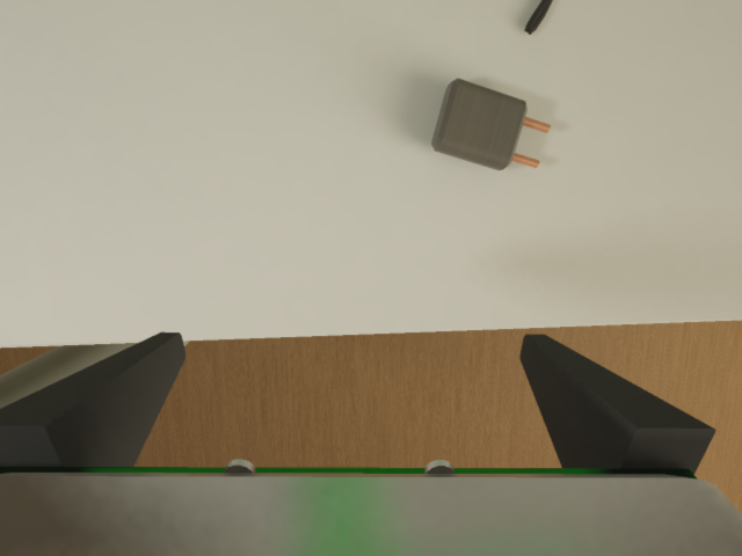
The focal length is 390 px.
In the wrist view, how should the gripper be shifted to sit in line with the charger at (x=482, y=125)? Reply in plain English.

The lateral and vertical move bringing the gripper in line with the charger at (x=482, y=125) is 6.2 cm to the right and 5.8 cm up.

In the wrist view, how should the gripper be shifted to sit in line with pixel (x=691, y=172)? Reply in plain English.

The lateral and vertical move bringing the gripper in line with pixel (x=691, y=172) is 19.5 cm to the right and 3.0 cm up.

how much distance between gripper fingers and pixel (x=199, y=336)
Reply in plain English.

Right now, pixel (x=199, y=336) is 12.4 cm from the gripper tips.

Are the gripper fingertips closer than 30 cm to pixel (x=171, y=273)? Yes or no?

yes

Tell me the distance from the viewpoint to the charger at (x=482, y=125). Reply in plain English.

The charger at (x=482, y=125) is at a depth of 19.7 cm.

Looking down the gripper's axis, how far ahead of the tips is pixel (x=691, y=172)? Reply in plain English.

In the gripper's forward direction, the gap from the tips to pixel (x=691, y=172) measures 13.4 cm.

